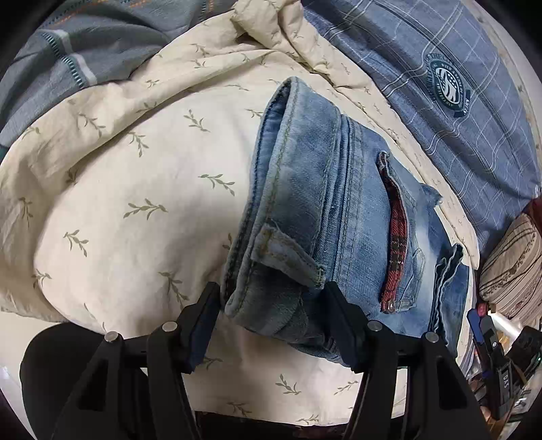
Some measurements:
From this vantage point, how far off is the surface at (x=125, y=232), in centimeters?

9.9

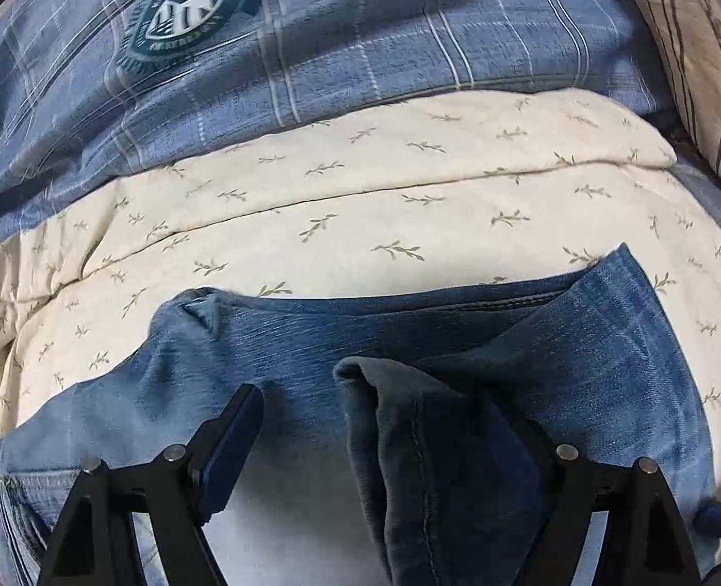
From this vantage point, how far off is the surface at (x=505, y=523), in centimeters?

7.8

